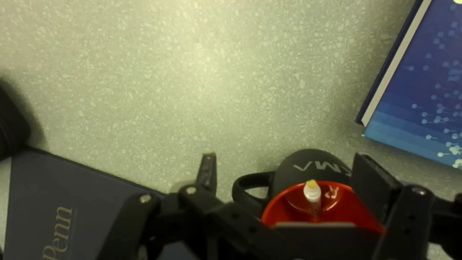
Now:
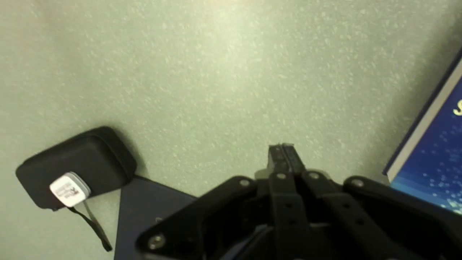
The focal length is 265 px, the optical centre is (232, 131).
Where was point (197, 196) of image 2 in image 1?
[114, 174]
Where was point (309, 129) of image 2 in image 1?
[257, 61]
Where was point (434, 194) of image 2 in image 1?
[428, 136]
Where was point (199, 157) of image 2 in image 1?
[113, 114]
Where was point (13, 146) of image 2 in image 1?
out of view
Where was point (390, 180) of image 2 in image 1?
[367, 123]
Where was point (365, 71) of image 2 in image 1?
out of view
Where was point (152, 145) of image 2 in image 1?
[50, 100]
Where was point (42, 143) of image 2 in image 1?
out of view
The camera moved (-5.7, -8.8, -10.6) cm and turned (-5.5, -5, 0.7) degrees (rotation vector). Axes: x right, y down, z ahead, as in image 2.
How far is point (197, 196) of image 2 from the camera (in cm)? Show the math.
Match in image 1: (114, 174)
Lens distortion: small
With the camera's turn undone = (114, 174) rotated by (5.5, 5, -0.7) degrees = (142, 148)
Shift in x = 142 - 197 = -55 px
Pixels from centre = 142 - 232 = -90 px
Depth = (focal length · move right - pixels from centre · move ahead) / shift = (265 · (-5.7) - (-90) · (-10.6)) / (-55) = (-1510.5 - 954) / (-55) = -2464.5 / (-55) = 44.8 cm
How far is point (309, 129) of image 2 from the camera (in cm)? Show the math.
Match in image 1: (257, 61)
Lens distortion: small
With the camera's turn undone = (257, 61) rotated by (5.5, 5, -0.7) degrees = (281, 31)
Shift in y = 31 - 129 = -98 px
Pixels from centre = 31 - 131 = -100 px
Depth = (focal length · move down - pixels from centre · move ahead) / shift = (265 · (-8.8) - (-100) · (-10.6)) / (-98) = (-2332 - 1060) / (-98) = -3392 / (-98) = 34.6 cm
